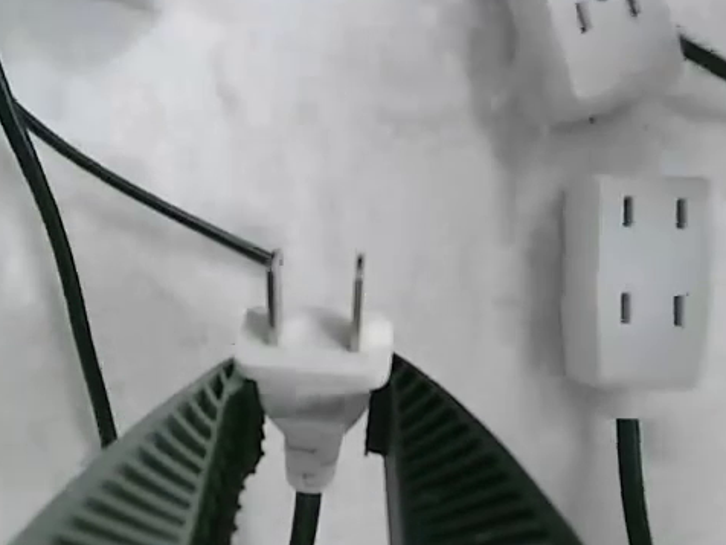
Need the farther of the white two-prong plug at (314, 357) and pixel (148, 165) from the camera.
[a] pixel (148, 165)
[b] the white two-prong plug at (314, 357)

[a]

Need the farther of pixel (98, 115) and pixel (179, 475) from the camera.
[a] pixel (98, 115)
[b] pixel (179, 475)

[a]

Need the farther of pixel (209, 542) and pixel (394, 69) from the camera.
[a] pixel (394, 69)
[b] pixel (209, 542)

[a]

Can you estimate how far the white two-prong plug at (314, 357) is from pixel (179, 475)?
[a] 3.3 cm
[b] 5.0 cm

[a]

Between pixel (209, 542) and pixel (394, 69), how far is it?
[a] 12.0 cm
[b] 7.0 cm

[a]

Let me know the depth of pixel (34, 135).
[a] 15.8 cm
[b] 7.9 cm

[a]

What is the distance between pixel (34, 135) and pixel (148, 165), measured point to point?
[a] 2.8 cm
[b] 1.5 cm

[a]

How far apart are pixel (302, 95) and pixel (98, 115) in real space, point to point?
[a] 5.0 cm
[b] 9.0 cm

[a]

